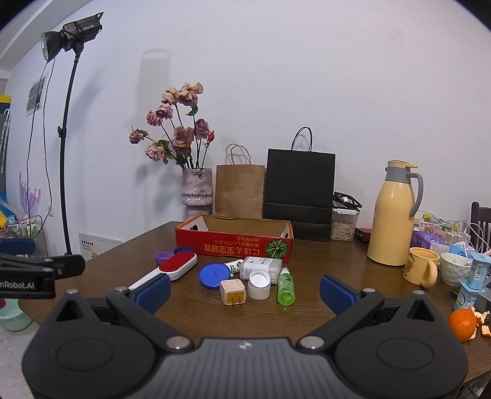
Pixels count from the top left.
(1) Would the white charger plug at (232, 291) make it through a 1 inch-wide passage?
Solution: no
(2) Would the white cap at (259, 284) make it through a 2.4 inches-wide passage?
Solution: yes
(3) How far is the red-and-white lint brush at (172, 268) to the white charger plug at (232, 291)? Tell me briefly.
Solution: ~6 inches
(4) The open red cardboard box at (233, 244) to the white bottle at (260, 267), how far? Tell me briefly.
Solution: roughly 6 inches
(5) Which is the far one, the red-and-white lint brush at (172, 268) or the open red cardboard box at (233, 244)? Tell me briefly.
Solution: Probably the open red cardboard box.
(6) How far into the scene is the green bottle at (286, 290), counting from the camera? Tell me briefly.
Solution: 16 inches.
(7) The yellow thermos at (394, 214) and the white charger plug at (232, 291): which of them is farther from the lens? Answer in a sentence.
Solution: The yellow thermos sits farther back.
